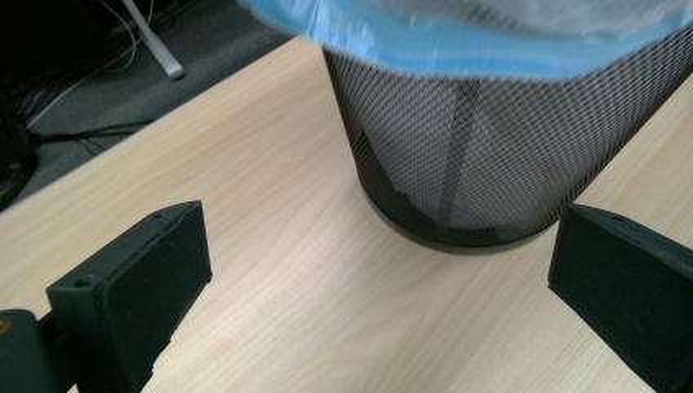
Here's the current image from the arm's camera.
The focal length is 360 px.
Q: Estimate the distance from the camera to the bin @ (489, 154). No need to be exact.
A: Estimated at 18cm.
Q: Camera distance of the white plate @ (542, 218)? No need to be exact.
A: The camera can't see the white plate from here.
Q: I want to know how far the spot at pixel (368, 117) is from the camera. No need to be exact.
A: Close to 19cm.
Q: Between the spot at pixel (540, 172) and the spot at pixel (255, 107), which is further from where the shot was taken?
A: That's the spot at pixel (255, 107).
